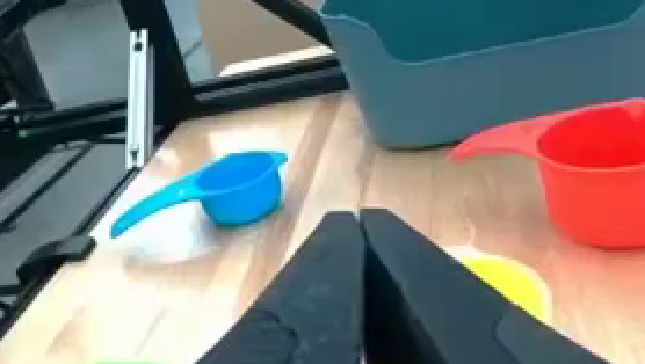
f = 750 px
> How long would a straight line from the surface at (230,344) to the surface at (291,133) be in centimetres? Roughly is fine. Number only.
63
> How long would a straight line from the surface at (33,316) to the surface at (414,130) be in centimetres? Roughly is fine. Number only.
30
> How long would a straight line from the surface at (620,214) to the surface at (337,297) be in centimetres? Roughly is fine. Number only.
35
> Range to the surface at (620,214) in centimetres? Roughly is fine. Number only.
40
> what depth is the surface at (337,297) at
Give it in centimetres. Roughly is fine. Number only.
8
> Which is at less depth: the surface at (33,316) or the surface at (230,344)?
surface at (230,344)
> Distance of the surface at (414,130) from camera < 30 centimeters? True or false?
false
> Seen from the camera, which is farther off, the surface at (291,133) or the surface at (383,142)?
surface at (291,133)
